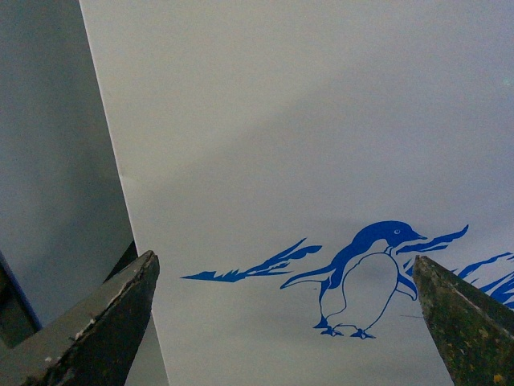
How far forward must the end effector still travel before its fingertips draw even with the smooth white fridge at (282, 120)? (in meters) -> 0.11 m
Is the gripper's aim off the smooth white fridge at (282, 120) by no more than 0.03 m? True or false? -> true
